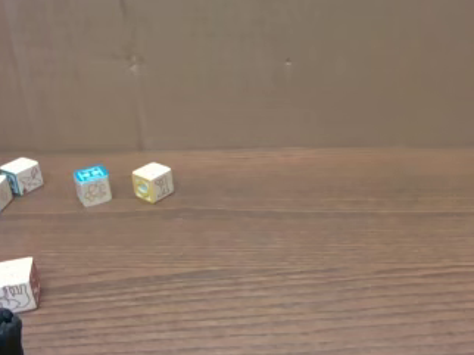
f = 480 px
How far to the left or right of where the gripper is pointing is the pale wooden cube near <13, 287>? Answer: 193 millimetres to the left
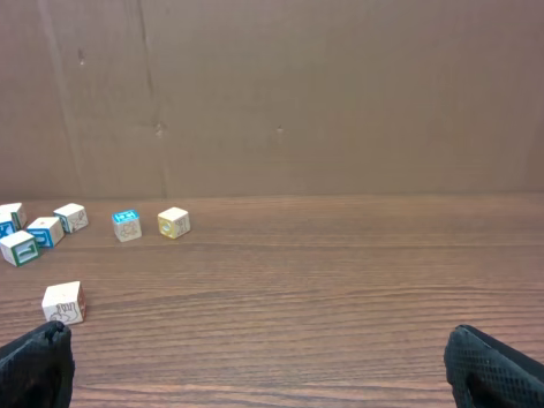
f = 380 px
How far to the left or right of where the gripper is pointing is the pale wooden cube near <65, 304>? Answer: 193 millimetres to the left
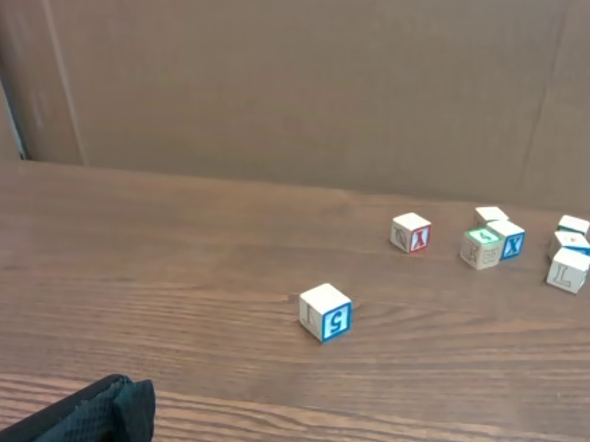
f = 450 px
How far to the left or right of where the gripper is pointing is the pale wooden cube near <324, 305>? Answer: 29 millimetres to the left
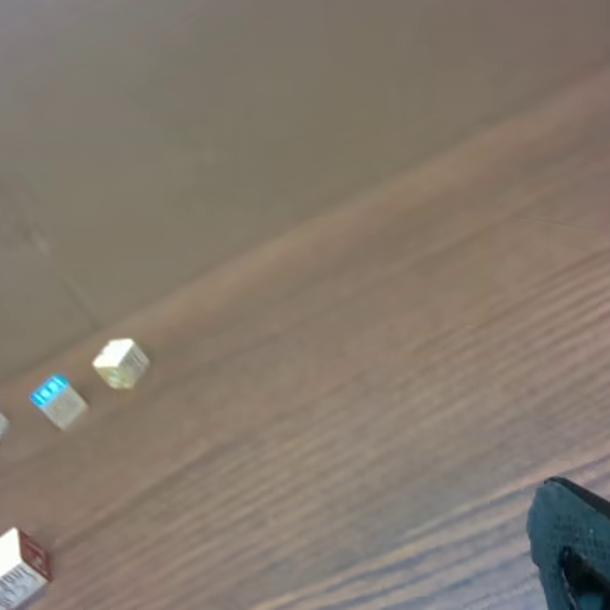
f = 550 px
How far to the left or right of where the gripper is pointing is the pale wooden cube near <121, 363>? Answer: 126 millimetres to the left
